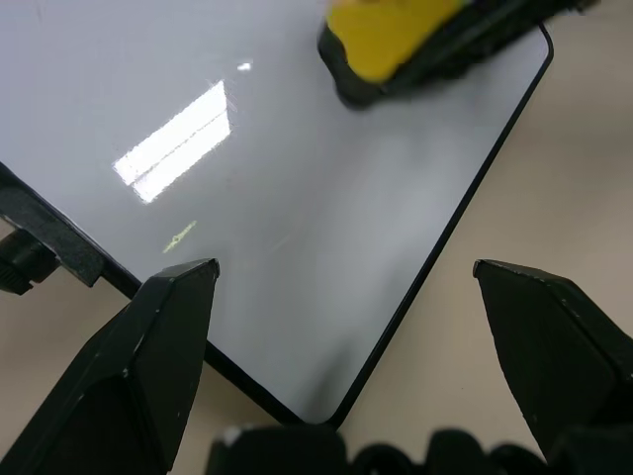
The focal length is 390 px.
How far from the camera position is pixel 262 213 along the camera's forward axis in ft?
0.431

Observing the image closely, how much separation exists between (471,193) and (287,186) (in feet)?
0.299

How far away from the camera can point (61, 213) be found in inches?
3.93

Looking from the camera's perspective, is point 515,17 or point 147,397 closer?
point 147,397

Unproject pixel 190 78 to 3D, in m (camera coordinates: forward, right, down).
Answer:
(0.128, -0.042, -0.053)

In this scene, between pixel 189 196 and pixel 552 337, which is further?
pixel 189 196

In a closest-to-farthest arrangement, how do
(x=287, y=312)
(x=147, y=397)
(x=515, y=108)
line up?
(x=147, y=397) < (x=287, y=312) < (x=515, y=108)

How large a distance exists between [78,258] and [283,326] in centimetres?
6.2

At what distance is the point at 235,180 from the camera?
0.129m

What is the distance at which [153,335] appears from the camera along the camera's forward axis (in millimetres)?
65

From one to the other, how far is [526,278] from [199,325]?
73 millimetres

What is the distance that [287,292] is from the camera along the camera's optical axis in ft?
0.424

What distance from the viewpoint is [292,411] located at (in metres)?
0.122

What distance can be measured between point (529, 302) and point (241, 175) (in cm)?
9.2

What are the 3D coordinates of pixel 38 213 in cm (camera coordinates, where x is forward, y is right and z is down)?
(9.1, -6.6, -0.6)

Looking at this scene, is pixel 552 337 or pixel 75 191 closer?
pixel 552 337

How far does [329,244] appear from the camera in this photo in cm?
14.1

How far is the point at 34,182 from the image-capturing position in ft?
0.323

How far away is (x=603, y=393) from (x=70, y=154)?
0.128 m

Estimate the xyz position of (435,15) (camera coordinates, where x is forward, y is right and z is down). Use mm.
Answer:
(137, 42, -79)

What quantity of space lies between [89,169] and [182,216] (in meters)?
0.027

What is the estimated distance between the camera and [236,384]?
0.380 feet

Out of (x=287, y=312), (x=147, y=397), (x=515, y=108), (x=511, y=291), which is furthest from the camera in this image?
(x=515, y=108)
